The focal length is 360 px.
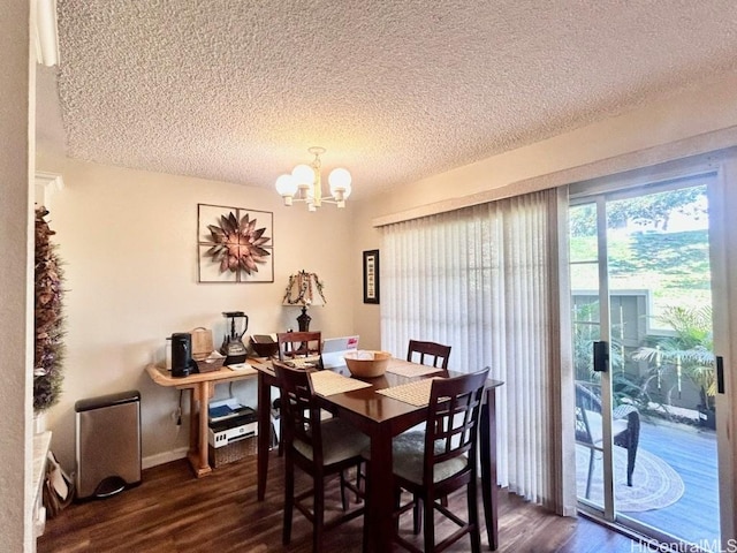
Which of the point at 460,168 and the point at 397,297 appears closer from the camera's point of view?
the point at 460,168

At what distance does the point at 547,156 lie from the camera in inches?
93.3

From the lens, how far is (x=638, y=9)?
4.21ft

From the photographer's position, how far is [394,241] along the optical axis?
355 centimetres

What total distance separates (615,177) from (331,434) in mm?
2238

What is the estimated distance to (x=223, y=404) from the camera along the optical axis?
3211 millimetres

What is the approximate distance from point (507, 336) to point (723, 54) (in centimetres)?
182

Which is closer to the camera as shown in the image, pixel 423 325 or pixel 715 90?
pixel 715 90

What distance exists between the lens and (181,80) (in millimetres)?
1654

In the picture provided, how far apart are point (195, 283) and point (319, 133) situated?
6.01ft

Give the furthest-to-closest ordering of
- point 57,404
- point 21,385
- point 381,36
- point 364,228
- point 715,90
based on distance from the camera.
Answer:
point 364,228 → point 57,404 → point 715,90 → point 381,36 → point 21,385

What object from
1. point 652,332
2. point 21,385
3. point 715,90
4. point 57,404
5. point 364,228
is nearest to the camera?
point 21,385

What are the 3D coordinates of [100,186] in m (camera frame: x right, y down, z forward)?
(-2.09, -0.71, 2.79)

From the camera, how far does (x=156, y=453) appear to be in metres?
2.96

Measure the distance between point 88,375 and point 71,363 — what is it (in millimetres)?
138

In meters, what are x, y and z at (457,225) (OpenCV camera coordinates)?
(0.73, -0.42, 2.93)

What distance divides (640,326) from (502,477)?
1407mm

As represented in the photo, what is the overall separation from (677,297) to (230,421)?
3.24 m

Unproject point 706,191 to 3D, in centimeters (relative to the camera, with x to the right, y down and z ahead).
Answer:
(176, -44, 185)

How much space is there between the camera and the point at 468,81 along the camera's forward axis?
5.61ft

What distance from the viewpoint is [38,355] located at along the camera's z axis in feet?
6.54

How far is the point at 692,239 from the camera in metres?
1.92

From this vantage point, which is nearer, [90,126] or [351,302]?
[90,126]
